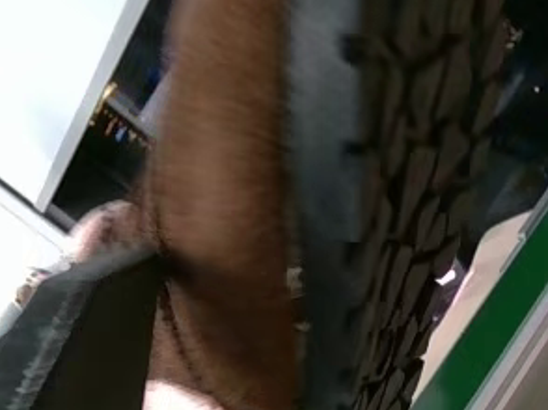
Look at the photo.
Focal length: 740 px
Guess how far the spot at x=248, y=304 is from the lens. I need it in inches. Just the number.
3.9
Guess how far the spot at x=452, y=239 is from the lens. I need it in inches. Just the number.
4.5
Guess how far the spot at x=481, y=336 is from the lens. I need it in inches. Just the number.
19.8
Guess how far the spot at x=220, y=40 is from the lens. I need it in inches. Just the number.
3.5
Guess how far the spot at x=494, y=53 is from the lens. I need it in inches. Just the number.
4.2
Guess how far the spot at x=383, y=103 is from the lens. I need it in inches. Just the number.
3.4
